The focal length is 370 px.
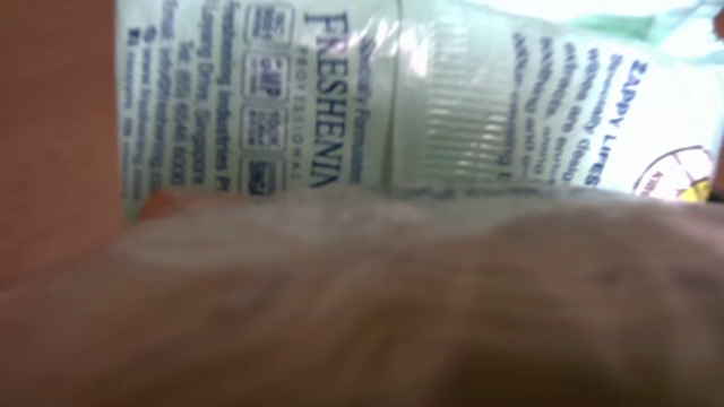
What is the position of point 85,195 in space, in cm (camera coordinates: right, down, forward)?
(-29.8, -1.0, 39.1)

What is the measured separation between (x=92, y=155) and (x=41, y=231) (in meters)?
0.092

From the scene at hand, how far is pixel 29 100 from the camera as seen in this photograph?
1.297ft

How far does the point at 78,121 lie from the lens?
40.1 centimetres

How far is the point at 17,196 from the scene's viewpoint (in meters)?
0.379

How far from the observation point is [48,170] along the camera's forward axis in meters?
0.388

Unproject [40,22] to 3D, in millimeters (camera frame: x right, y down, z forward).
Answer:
(-364, -206, 410)

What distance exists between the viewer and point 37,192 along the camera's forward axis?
383 mm

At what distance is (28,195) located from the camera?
1.249 ft

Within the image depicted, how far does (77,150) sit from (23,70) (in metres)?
0.108

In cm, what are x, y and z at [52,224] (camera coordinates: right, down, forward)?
(-32.5, 2.1, 38.1)

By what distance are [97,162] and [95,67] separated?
11.2 centimetres

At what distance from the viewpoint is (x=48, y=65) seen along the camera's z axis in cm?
40.5

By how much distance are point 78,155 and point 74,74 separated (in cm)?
9.5

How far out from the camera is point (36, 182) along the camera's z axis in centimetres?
38.4

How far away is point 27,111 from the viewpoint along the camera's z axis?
393 millimetres
